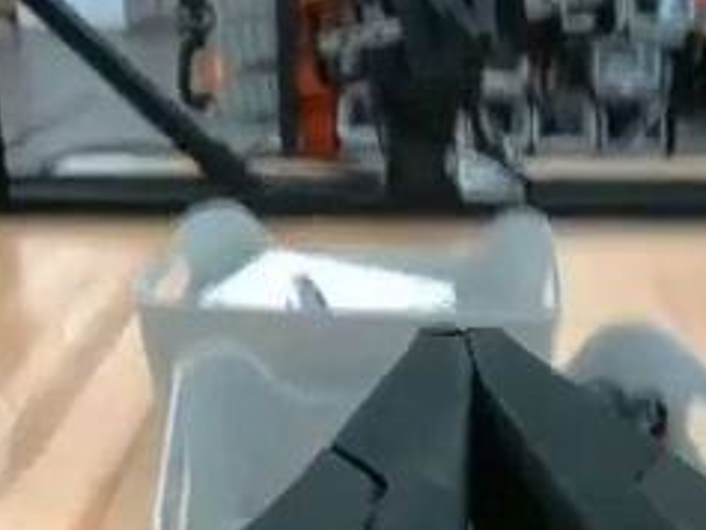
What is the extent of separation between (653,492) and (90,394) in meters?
0.467

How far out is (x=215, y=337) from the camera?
0.405 metres

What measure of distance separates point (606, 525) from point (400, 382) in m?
0.029

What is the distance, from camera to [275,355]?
15.97 inches

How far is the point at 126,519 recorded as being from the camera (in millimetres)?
410

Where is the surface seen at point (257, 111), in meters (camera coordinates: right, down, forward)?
(-0.258, -0.420, 2.614)

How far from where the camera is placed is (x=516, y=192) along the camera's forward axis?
75.0cm

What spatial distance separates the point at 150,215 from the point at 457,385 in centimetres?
69.6

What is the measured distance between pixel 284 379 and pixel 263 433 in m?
0.026

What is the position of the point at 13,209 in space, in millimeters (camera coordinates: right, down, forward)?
(-272, -45, 776)

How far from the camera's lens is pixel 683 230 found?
2.352 ft

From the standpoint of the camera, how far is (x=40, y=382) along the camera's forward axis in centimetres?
51.9

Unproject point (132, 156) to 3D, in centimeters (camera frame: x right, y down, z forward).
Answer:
(-20.0, -10.0, 87.8)

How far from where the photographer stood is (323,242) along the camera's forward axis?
0.704 m

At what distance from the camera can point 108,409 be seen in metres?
0.492

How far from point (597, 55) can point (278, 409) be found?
1.860m

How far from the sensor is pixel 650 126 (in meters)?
2.145
